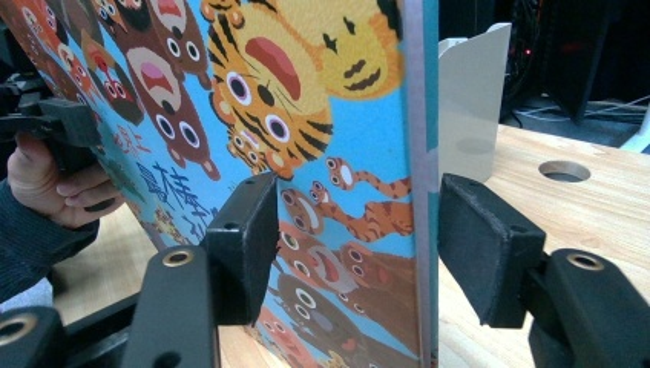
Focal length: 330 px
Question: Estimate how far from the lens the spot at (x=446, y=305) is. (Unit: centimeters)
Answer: Approximately 26.3cm.

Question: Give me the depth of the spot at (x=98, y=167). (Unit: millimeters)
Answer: Approximately 264mm.

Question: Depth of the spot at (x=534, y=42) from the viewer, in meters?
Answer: Approximately 1.743m.

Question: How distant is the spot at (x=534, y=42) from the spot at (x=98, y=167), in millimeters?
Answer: Approximately 2099mm.

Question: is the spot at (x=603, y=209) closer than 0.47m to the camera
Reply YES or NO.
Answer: YES.

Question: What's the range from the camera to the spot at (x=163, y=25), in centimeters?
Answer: Approximately 8.8cm.

